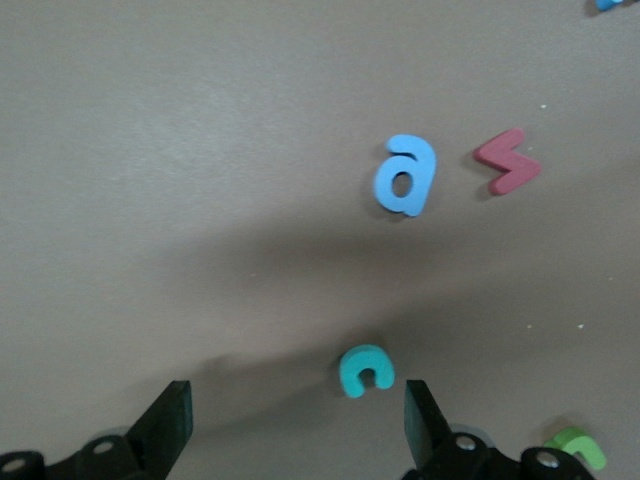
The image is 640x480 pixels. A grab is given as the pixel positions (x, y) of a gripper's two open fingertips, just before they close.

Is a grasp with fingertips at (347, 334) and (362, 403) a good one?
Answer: Yes

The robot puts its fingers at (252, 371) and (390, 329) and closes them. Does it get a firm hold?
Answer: No

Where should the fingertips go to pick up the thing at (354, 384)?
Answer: [[316, 379], [411, 354]]

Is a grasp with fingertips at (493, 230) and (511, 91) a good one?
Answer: Yes

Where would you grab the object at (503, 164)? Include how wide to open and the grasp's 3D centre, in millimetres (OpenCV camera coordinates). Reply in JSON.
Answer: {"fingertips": [[461, 186], [546, 137]], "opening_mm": 46, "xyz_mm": [83, -38, 176]}

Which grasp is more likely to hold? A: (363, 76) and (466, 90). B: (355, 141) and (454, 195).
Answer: B

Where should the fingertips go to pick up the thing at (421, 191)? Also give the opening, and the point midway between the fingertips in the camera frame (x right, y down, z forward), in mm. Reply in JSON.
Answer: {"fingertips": [[350, 166], [450, 181]], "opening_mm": 46, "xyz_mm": [35, -31, 172]}

